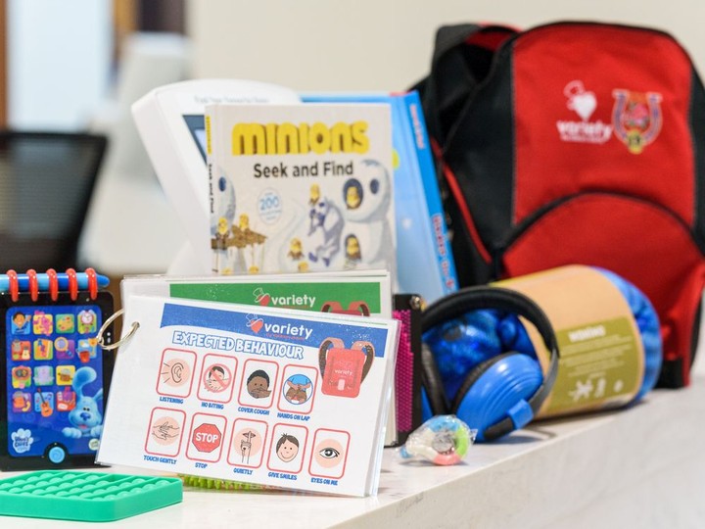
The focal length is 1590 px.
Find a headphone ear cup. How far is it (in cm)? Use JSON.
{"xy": [496, 392], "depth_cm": 140.1}
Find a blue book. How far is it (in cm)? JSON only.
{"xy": [411, 197], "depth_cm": 160.8}
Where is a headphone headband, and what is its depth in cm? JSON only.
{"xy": [509, 306], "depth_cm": 146.1}
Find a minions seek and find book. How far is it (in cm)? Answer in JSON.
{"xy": [300, 187], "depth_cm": 141.7}
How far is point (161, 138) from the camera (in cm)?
142.8
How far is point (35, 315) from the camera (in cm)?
126.7
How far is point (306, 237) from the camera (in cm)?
142.2
